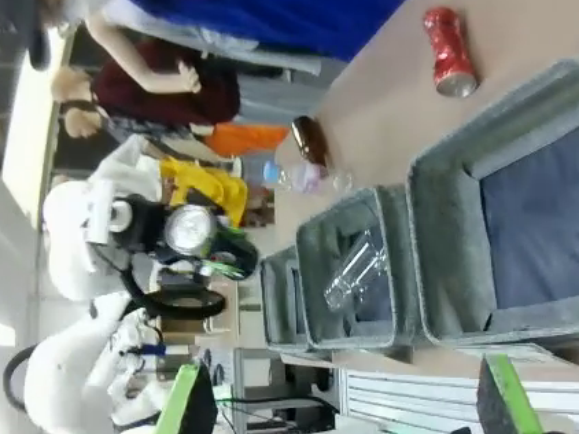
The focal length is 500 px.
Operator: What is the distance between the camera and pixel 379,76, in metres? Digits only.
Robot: 0.854
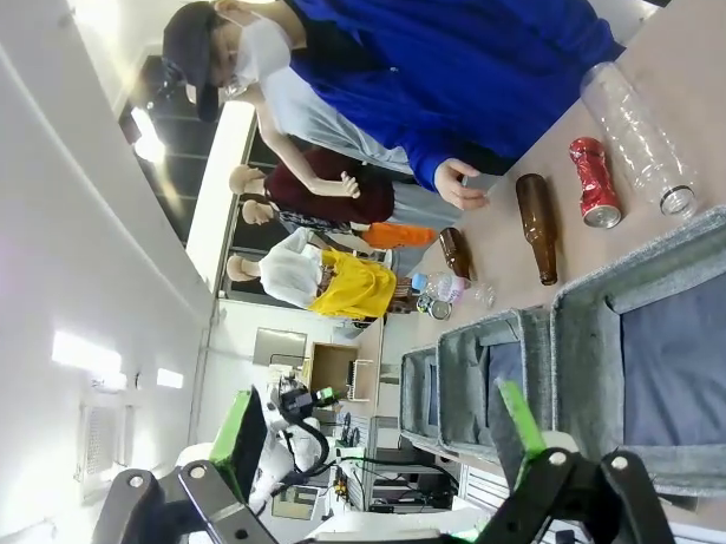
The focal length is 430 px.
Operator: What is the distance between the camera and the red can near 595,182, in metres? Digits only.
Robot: 0.493
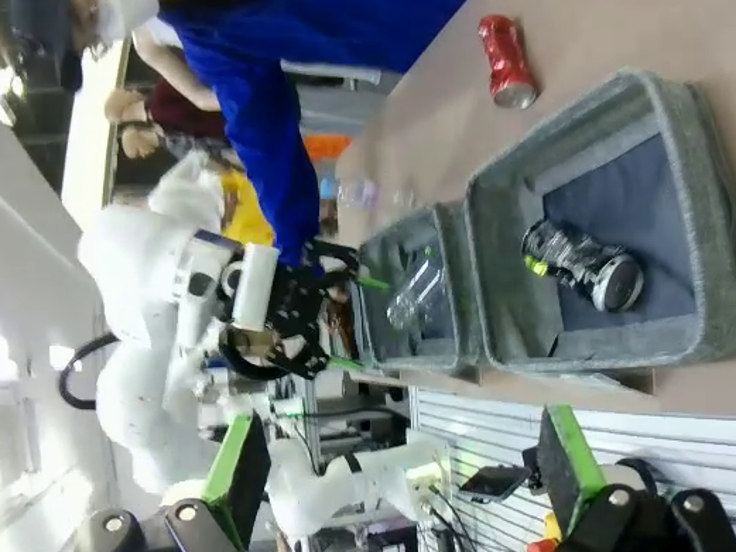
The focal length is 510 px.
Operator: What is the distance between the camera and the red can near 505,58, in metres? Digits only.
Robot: 0.566
